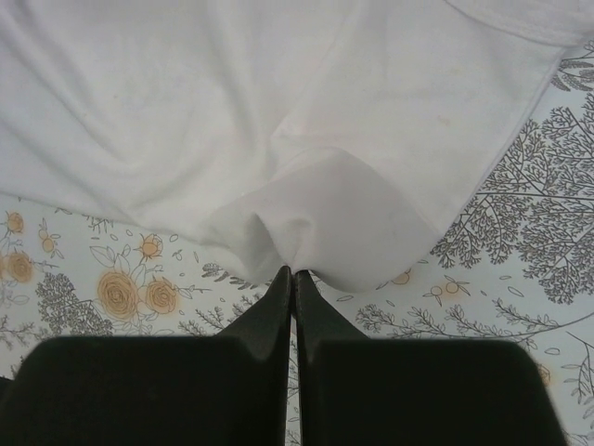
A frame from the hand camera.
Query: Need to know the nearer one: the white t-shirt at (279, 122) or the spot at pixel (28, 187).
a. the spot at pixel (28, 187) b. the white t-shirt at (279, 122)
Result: b. the white t-shirt at (279, 122)
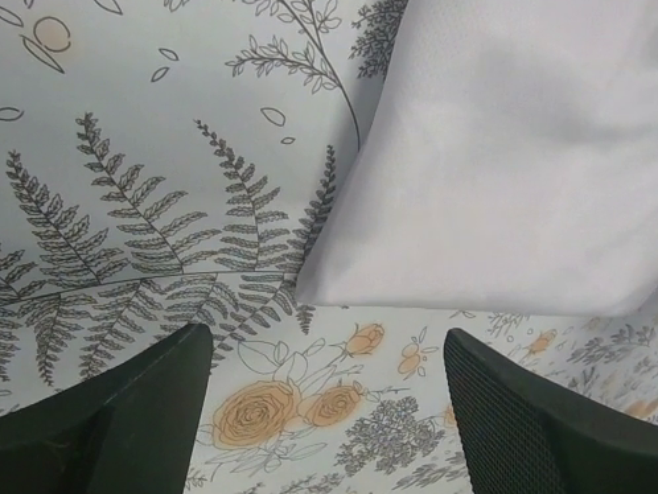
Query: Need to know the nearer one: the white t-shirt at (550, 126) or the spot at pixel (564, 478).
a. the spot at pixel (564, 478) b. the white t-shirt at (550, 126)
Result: a. the spot at pixel (564, 478)
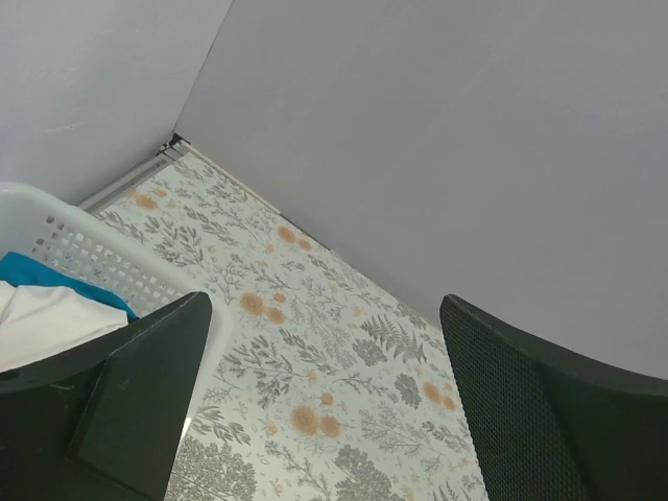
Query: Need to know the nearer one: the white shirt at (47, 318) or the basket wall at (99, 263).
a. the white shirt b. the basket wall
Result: a. the white shirt
